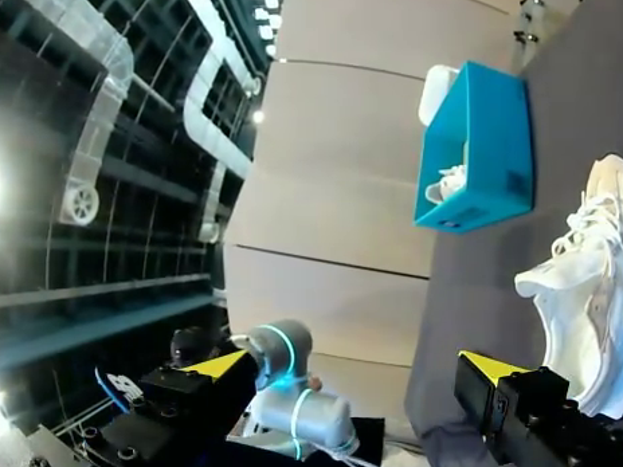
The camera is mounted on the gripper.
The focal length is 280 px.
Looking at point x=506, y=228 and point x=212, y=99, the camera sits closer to point x=506, y=228.
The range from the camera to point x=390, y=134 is 1.9 meters.
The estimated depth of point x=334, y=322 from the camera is 1.9 meters.
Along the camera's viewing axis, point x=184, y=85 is 5.0 meters out.
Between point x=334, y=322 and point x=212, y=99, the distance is 6.0 meters.
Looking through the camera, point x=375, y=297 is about 1.8 meters away.
